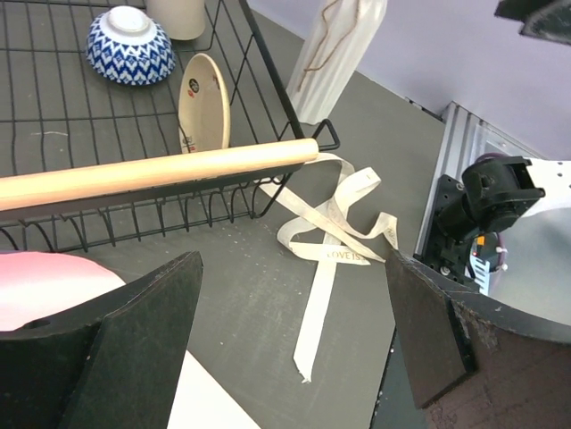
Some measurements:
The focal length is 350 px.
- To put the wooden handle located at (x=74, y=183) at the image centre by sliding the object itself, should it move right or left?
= right
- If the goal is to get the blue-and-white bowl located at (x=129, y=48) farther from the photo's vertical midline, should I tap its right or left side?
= right
